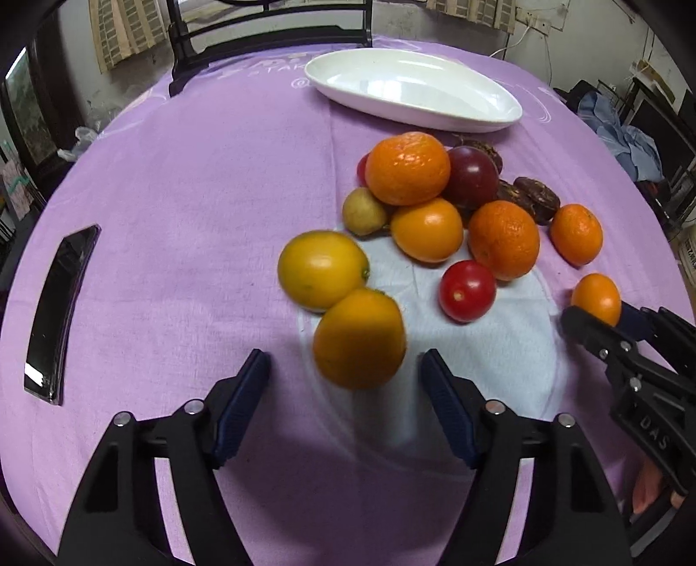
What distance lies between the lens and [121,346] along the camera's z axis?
118 mm

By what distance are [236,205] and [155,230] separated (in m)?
0.07

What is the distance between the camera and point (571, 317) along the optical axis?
11.1 centimetres

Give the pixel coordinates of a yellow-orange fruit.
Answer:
(359,338)

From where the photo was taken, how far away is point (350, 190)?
168mm

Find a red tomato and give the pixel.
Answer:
[467,291]

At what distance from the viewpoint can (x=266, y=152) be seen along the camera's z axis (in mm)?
190

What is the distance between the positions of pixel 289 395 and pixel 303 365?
1.5 cm

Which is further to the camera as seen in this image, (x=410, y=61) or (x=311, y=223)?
(x=410, y=61)

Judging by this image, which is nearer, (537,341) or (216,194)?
(537,341)

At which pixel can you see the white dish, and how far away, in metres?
(413,89), 0.252 metres

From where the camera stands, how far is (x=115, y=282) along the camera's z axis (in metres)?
0.14

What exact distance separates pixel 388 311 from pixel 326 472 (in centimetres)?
7.5

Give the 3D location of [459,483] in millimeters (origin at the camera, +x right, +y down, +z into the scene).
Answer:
(53, 91, 90)

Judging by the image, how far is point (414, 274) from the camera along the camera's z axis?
14.1 cm

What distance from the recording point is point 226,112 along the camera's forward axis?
229mm

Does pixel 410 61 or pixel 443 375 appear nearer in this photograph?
pixel 443 375

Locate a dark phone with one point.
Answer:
[59,314]

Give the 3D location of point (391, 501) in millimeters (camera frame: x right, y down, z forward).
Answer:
(21, 95, 88)

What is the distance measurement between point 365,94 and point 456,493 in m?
0.27

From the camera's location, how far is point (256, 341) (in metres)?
0.12
